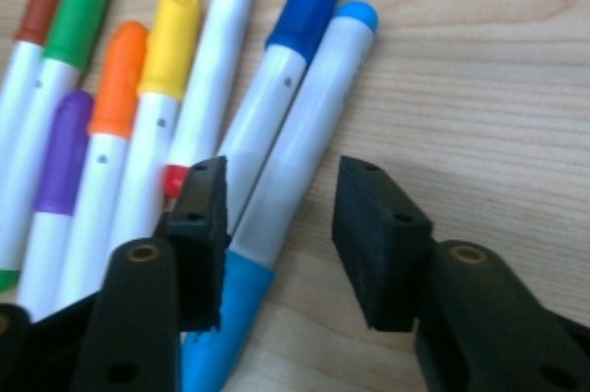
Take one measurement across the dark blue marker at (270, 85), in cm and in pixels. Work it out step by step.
Real size ≈ 1.4 cm
Endpoints: (253, 78), (293, 96)
Size in the image = √((293 - 253)² + (96 - 78)²) = 44 px
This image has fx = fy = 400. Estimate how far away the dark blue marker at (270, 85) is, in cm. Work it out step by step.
Distance = focal length · real size / size in the image = 400 · 1.4 / 44 = 12.7 cm
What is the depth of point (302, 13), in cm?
12.8
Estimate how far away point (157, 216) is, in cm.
13.1
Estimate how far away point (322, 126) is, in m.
0.120
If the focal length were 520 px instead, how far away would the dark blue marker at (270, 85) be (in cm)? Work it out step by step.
Distance = focal length · real size / size in the image = 520 · 1.4 / 44 = 16.5 cm
